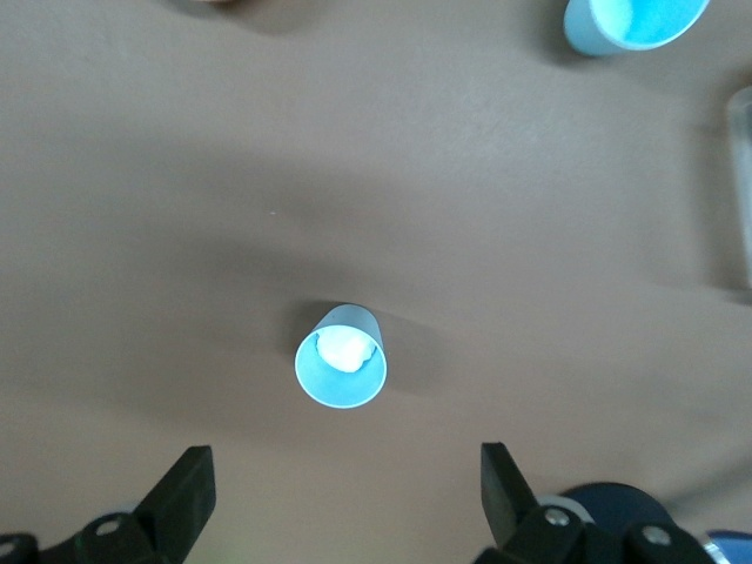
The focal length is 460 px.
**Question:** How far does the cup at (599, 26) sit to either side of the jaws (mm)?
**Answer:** About 161 millimetres right.

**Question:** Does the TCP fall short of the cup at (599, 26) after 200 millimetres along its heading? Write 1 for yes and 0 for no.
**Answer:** 0

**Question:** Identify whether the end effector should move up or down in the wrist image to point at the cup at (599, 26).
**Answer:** Shift up.

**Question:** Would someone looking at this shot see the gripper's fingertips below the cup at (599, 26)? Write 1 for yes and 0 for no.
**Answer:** 1.

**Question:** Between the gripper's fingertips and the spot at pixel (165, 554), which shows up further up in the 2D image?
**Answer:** In the 2D image, the gripper's fingertips appear further up.

